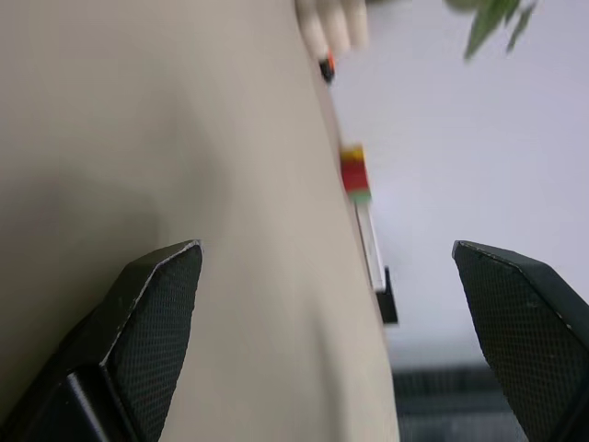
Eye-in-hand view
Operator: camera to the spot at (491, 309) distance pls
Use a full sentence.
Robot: The camera's distance to the spot at (491, 309) comes out to 8.2 centimetres.
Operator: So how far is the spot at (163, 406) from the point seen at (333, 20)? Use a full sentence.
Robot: The real-world distance between the spot at (163, 406) and the point seen at (333, 20) is approximately 45.4 centimetres.
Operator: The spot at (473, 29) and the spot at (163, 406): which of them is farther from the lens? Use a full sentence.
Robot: In terms of distance to the camera, between the spot at (473, 29) and the spot at (163, 406) the larger belongs to the spot at (473, 29).
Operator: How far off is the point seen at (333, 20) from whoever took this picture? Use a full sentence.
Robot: The range from the camera to the point seen at (333, 20) is 42.5 centimetres.
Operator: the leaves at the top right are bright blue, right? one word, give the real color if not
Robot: Green
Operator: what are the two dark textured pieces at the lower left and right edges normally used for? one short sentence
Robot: They are used to grip and hold objects.
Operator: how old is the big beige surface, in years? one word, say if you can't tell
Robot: Unknown
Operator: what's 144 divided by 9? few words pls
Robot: It's 16
